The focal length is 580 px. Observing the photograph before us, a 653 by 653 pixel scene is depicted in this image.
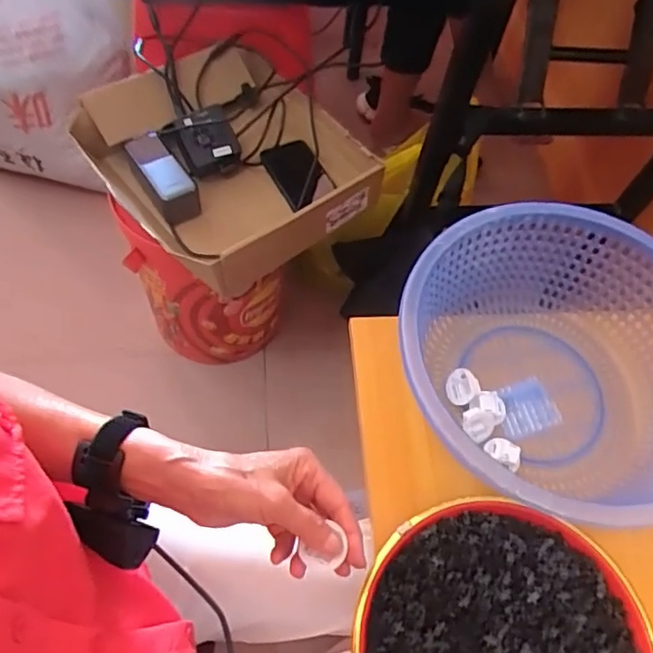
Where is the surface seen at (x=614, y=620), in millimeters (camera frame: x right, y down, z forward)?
(217, 221, 439)

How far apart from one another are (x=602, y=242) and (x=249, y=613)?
47.5 cm

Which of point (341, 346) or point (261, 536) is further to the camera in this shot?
point (341, 346)

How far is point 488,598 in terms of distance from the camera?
440 millimetres

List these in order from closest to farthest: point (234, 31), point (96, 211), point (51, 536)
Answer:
point (51, 536) → point (234, 31) → point (96, 211)

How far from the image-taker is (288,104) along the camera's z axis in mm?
856

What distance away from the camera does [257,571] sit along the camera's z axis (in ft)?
1.722

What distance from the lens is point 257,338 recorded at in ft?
3.358

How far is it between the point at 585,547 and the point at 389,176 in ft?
2.295

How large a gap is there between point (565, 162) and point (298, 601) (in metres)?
1.118

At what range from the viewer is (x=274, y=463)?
390mm

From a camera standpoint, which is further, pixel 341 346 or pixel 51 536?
pixel 341 346

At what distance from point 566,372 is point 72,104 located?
0.912 m

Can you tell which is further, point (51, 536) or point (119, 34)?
point (119, 34)

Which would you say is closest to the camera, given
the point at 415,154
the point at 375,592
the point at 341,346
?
the point at 375,592

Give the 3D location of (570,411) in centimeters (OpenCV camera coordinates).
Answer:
(22.8, 7.9, 54.7)

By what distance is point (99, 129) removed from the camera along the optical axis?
783 millimetres

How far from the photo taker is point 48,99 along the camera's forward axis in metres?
1.007

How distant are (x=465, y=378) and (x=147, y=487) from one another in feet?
0.959

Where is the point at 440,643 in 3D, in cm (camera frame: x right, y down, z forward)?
(8.4, 23.3, 42.9)

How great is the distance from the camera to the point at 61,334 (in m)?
1.346

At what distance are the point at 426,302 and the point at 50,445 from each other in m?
0.318

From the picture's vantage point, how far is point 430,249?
48.5 centimetres
